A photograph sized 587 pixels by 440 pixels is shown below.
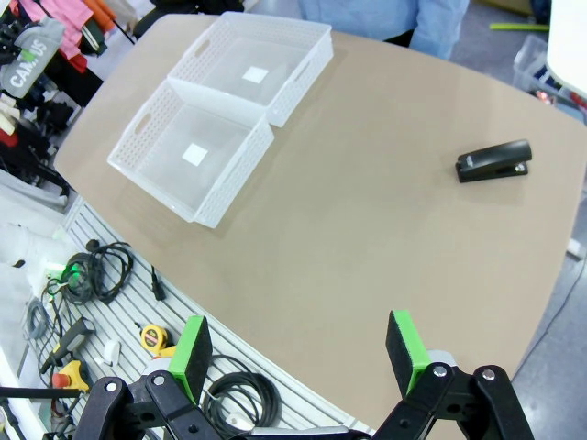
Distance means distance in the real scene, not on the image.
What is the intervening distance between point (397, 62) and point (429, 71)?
0.064 m

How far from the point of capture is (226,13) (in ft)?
2.100

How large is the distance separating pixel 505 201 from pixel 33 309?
122.6cm

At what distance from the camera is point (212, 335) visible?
0.649 m

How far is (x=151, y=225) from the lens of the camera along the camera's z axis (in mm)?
604

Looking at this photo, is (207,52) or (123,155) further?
(207,52)

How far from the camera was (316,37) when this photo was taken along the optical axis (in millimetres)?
566

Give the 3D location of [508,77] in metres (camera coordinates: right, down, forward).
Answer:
(1.155, -0.803, 1.408)

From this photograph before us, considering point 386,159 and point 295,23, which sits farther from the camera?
point 295,23

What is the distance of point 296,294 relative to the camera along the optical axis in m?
0.479

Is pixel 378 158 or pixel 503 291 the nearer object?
pixel 503 291

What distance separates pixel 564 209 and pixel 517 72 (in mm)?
1387

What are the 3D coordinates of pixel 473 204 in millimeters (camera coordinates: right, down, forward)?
(260, -31, 436)

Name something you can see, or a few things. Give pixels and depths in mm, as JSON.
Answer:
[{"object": "stapler", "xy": [496, 162], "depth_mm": 399}]

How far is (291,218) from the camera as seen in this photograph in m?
0.518

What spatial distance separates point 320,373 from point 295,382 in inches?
6.44

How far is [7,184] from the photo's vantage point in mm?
1587

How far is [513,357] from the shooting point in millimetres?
357
